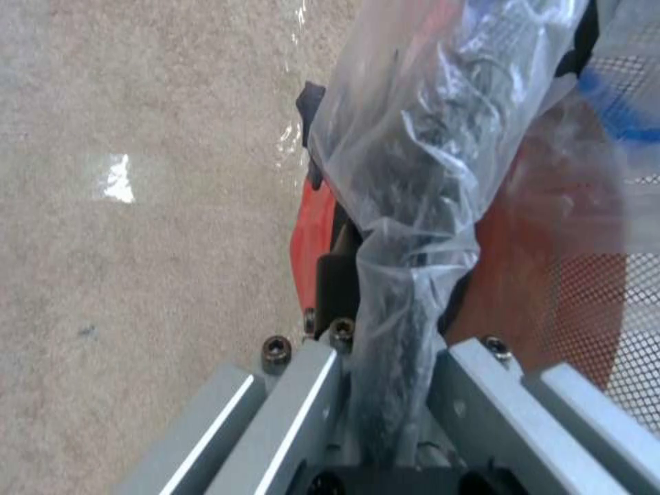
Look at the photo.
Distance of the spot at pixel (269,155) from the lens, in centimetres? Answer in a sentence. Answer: The camera sees the spot at pixel (269,155) at a depth of 43.4 centimetres.
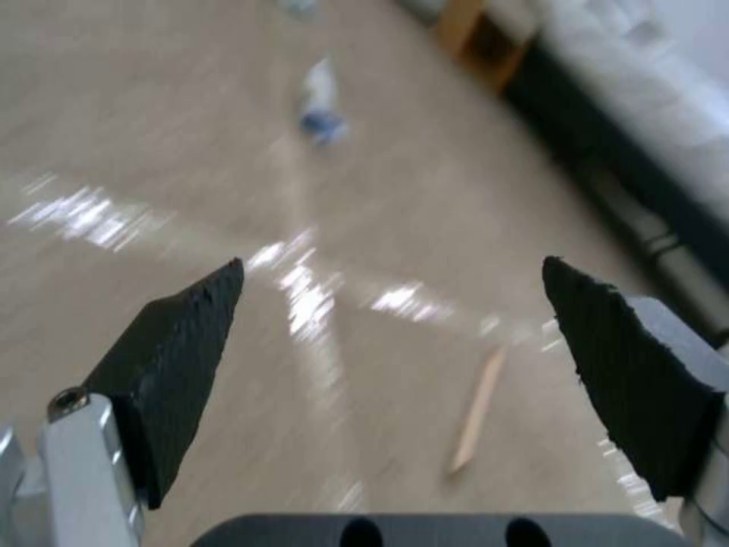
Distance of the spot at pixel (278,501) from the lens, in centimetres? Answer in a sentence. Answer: The camera sees the spot at pixel (278,501) at a depth of 31.0 centimetres.
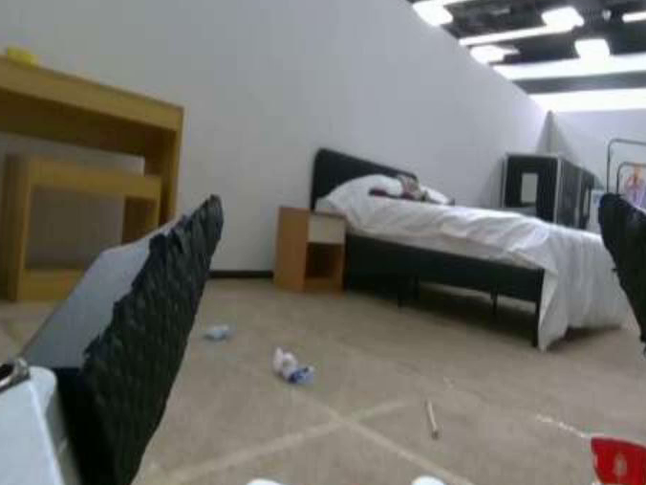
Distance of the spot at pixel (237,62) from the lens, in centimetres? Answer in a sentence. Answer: The camera sees the spot at pixel (237,62) at a depth of 321.9 centimetres.
